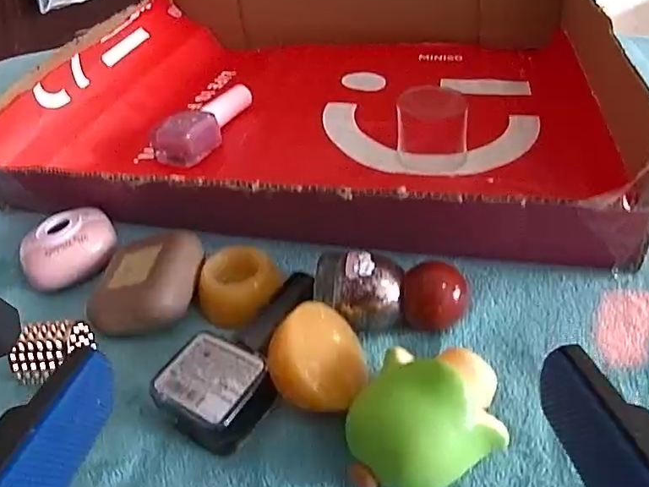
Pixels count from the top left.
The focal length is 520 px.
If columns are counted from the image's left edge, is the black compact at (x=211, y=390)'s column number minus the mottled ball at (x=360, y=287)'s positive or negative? Negative
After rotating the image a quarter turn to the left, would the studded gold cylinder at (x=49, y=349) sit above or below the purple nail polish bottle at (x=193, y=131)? Below
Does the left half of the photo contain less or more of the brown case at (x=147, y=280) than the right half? More
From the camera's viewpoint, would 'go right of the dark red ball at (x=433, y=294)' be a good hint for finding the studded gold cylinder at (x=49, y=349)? No
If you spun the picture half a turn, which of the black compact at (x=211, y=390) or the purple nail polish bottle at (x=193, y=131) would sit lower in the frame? The purple nail polish bottle
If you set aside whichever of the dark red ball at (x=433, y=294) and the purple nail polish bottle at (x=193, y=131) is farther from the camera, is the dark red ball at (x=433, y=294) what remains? Yes
